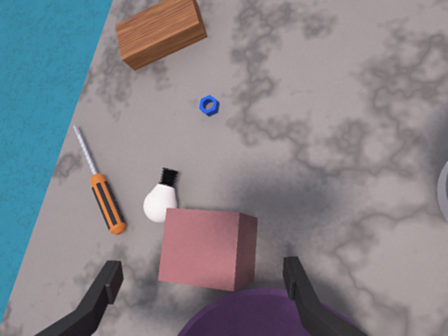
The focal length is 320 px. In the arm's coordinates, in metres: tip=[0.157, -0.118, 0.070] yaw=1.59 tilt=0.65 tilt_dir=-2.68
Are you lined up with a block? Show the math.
Block: pixel (209, 248)
Where the gripper would land if it went straight down: (219, 264)
Offset right in the picture: about -0.006 m
Offset up in the picture: about 0.008 m
Picture right, in the arm's axes = (cos(yaw), sin(yaw)) = (cos(1.59), sin(1.59)) = (-0.019, 1.000)
Picture up, in the arm's axes = (-sin(yaw), cos(yaw)) = (-1.000, -0.019)
Move = offset right * picture right + offset up * picture up = -0.006 * (-0.019, 1.000) + 0.008 * (-1.000, -0.019) = (-0.008, -0.006) m
Target = tip + move = (0.157, -0.118) + (-0.008, -0.006) = (0.149, -0.124) m
Distance to move = sqrt((-0.008)^2 + (-0.006)^2) = 0.010 m
Lined up (within 0.02 m)? 0.010 < 0.02, so yes
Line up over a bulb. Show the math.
Bulb: pixel (162, 197)
Where the gripper would land if it went straight down: (219, 264)
Offset right in the picture: about -0.048 m
Offset up in the picture: about 0.041 m
Picture right, in the arm's axes = (cos(yaw), sin(yaw)) = (cos(1.59), sin(1.59)) = (-0.019, 1.000)
Picture up, in the arm's axes = (-sin(yaw), cos(yaw)) = (-1.000, -0.019)
Move = offset right * picture right + offset up * picture up = -0.048 * (-0.019, 1.000) + 0.041 * (-1.000, -0.019) = (-0.040, -0.049) m
Target = tip + move = (0.157, -0.118) + (-0.040, -0.049) = (0.117, -0.167) m
Distance to move = sqrt((-0.040)^2 + (-0.049)^2) = 0.063 m
Lined up to begin with (within 0.02 m)? 0.063 >= 0.02, so no
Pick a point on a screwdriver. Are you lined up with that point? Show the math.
Screwdriver: pixel (103, 193)
Where the gripper would land if it went straight down: (219, 264)
Offset right in the picture: about -0.101 m
Offset up in the picture: about 0.048 m
Picture right, in the arm's axes = (cos(yaw), sin(yaw)) = (cos(1.59), sin(1.59)) = (-0.019, 1.000)
Picture up, in the arm's axes = (-sin(yaw), cos(yaw)) = (-1.000, -0.019)
Move = offset right * picture right + offset up * picture up = -0.101 * (-0.019, 1.000) + 0.048 * (-1.000, -0.019) = (-0.046, -0.102) m
Target = tip + move = (0.157, -0.118) + (-0.046, -0.102) = (0.111, -0.220) m
Distance to move = sqrt((-0.046)^2 + (-0.102)^2) = 0.112 m
Lined up (within 0.02 m)? 0.112 >= 0.02, so no
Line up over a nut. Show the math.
Nut: pixel (207, 100)
Where the gripper would land if it went straight down: (219, 264)
Offset right in the picture: about -0.022 m
Offset up in the picture: about 0.112 m
Picture right, in the arm's axes = (cos(yaw), sin(yaw)) = (cos(1.59), sin(1.59)) = (-0.019, 1.000)
Picture up, in the arm's axes = (-sin(yaw), cos(yaw)) = (-1.000, -0.019)
Move = offset right * picture right + offset up * picture up = -0.022 * (-0.019, 1.000) + 0.112 * (-1.000, -0.019) = (-0.112, -0.024) m
Target = tip + move = (0.157, -0.118) + (-0.112, -0.024) = (0.045, -0.142) m
Distance to move = sqrt((-0.112)^2 + (-0.024)^2) = 0.115 m
Lined up to begin with (within 0.02 m)? 0.115 >= 0.02, so no
